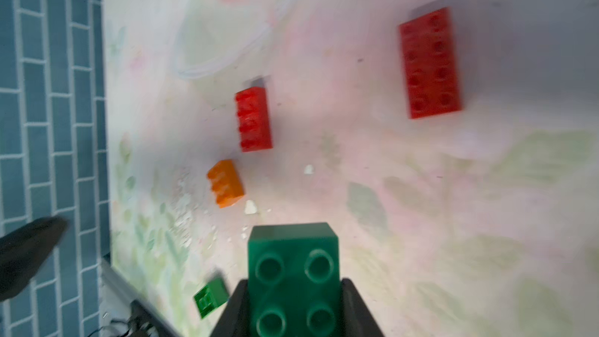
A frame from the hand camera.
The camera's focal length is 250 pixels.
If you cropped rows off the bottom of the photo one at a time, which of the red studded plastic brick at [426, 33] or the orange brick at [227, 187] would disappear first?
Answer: the orange brick
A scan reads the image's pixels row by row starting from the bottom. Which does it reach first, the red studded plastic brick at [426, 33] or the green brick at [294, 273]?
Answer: the green brick
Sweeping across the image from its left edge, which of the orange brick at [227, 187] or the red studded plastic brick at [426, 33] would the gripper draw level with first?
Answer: the orange brick
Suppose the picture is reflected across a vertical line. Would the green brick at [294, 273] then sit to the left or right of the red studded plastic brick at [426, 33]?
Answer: right
